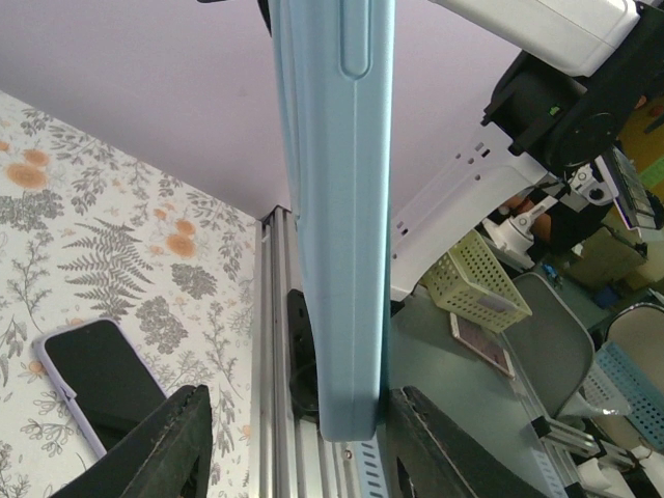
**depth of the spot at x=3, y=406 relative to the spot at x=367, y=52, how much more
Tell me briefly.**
Something like 10.1 in.

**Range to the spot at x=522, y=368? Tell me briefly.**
The camera is 38.2 in from the spot at x=522, y=368.

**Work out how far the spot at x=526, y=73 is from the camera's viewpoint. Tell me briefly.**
Its depth is about 15.8 in.

